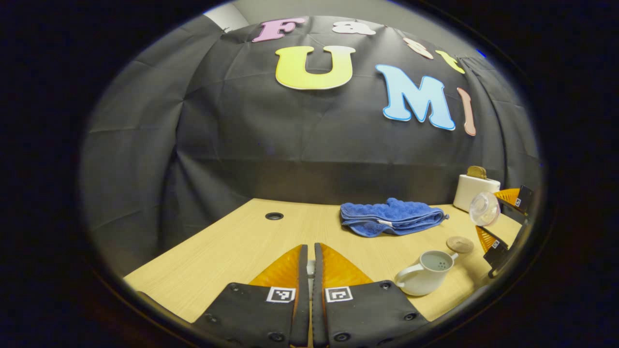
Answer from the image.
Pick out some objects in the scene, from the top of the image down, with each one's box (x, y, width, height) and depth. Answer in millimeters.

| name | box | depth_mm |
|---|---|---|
| yellow letter U | [275, 46, 80, 43] | 458 |
| blue towel | [340, 198, 109, 39] | 385 |

